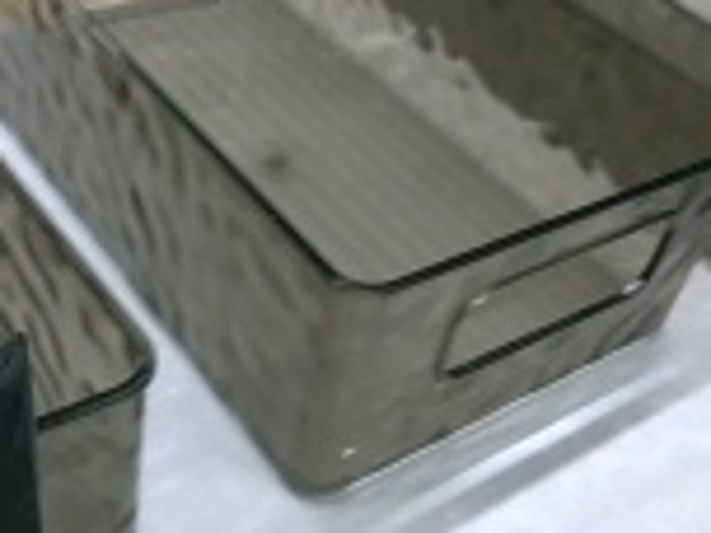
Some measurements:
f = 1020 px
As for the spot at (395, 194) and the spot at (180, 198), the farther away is the spot at (395, 194).
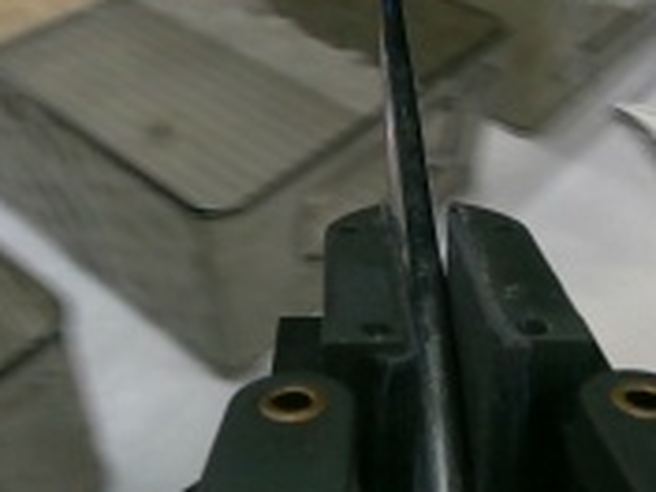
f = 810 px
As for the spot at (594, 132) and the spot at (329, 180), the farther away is the spot at (594, 132).
